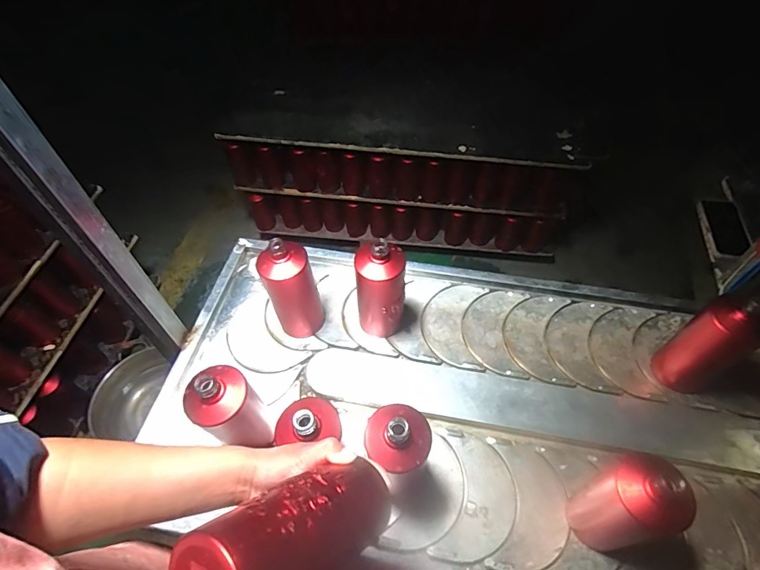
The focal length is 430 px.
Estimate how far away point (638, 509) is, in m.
0.493
